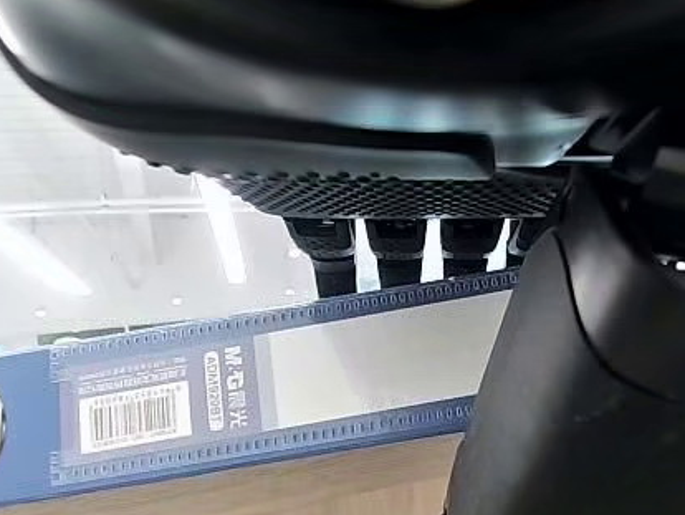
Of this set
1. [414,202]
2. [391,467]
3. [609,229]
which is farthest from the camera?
[391,467]

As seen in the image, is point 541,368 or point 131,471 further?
point 131,471

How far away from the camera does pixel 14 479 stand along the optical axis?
126mm

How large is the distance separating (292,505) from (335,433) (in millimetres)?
38

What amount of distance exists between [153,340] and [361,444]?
0.186 ft

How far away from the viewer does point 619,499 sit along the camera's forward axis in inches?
2.15

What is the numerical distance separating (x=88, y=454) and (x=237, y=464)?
34 mm

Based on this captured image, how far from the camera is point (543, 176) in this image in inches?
2.99

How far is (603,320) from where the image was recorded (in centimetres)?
5.0

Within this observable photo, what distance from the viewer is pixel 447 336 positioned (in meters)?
0.120

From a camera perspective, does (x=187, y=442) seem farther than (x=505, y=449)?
Yes

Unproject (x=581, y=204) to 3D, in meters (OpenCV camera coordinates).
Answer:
(0.029, -0.007, 0.058)

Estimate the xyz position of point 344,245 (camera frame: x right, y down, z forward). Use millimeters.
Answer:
(1, -3, 134)

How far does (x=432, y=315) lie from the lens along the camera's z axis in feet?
0.407

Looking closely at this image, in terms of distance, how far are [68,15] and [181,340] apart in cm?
8.5

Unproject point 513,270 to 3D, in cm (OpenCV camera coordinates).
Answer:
(4.4, 0.3, 12.5)

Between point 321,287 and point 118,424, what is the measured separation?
6.0 cm

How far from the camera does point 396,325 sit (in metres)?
0.125

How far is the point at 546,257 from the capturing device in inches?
2.42

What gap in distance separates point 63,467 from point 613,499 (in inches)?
4.67

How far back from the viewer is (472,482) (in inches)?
2.82

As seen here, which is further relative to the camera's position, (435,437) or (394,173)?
(435,437)

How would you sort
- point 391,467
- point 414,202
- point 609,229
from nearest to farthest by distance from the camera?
point 609,229 → point 414,202 → point 391,467
